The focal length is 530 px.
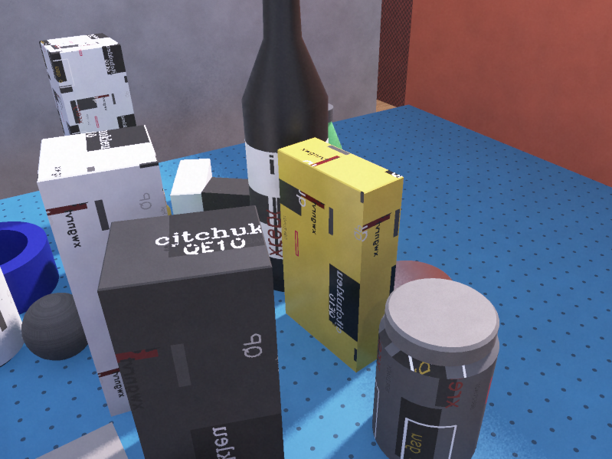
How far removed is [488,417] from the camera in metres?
0.396

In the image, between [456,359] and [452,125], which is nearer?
[456,359]

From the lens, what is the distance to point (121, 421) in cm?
39.9

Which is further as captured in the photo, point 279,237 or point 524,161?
point 524,161

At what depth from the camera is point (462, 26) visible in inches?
33.36

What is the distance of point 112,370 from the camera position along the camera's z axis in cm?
38.1

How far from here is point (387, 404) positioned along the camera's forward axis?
0.340 metres

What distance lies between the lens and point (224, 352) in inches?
11.16

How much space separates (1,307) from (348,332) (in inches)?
11.18

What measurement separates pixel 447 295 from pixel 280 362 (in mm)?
173

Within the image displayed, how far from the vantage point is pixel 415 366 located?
0.308 meters

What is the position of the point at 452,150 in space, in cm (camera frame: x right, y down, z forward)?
(22.8, -12.3, 82.1)

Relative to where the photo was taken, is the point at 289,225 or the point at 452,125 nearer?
the point at 289,225

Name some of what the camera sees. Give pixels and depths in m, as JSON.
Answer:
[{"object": "box", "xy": [195, 333], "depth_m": 0.273}, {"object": "ball", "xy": [54, 328], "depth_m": 0.422}, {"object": "jar", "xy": [433, 370], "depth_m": 0.305}]

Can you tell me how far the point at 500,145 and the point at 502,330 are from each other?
0.441 metres

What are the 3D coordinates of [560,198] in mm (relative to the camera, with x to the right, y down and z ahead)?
(330, -41, 684)

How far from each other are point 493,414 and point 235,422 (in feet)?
0.667

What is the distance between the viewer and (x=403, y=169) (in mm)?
766
